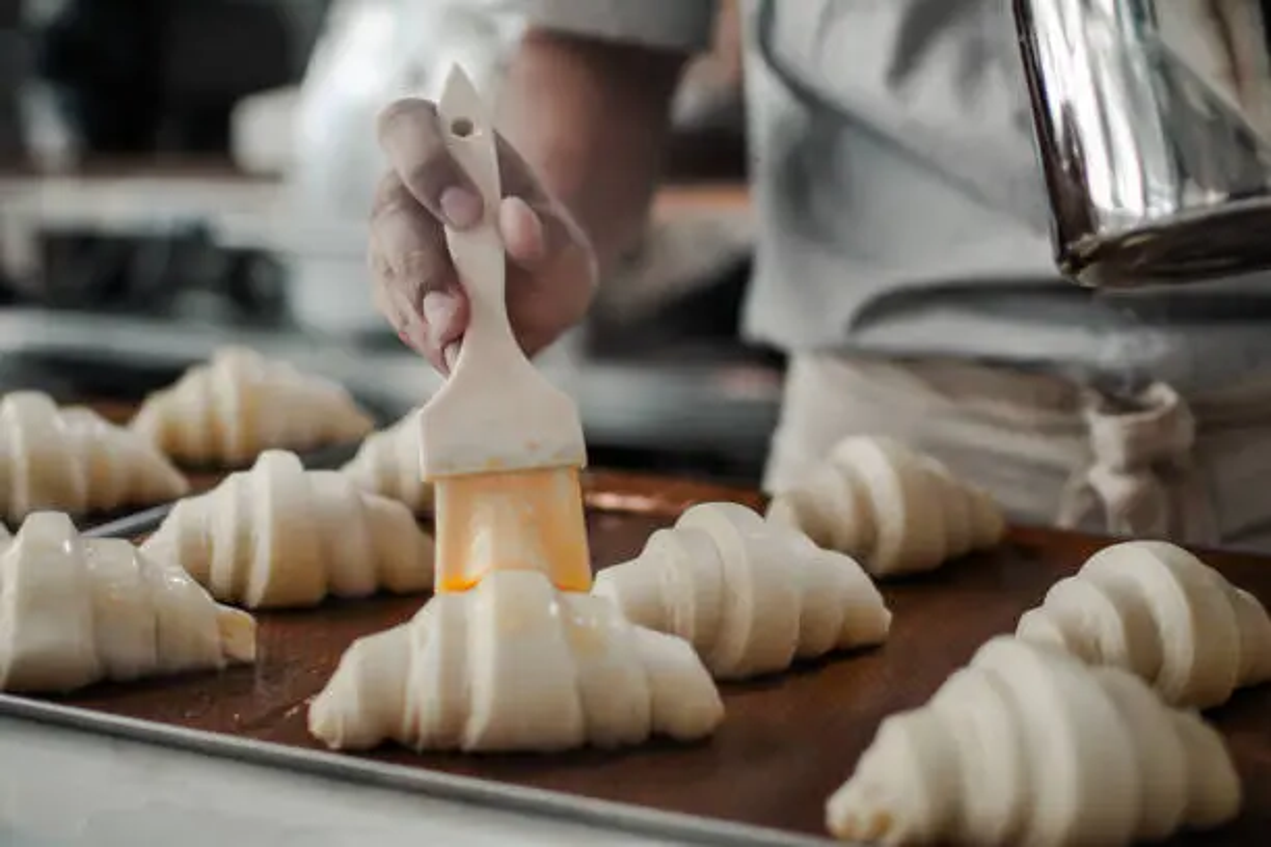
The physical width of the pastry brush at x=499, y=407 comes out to 5.5 cm.
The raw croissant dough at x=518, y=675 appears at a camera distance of 84.2 cm.
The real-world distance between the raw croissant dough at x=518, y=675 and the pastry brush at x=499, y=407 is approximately 13.2 cm.
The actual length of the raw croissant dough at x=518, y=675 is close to 12.1 cm.
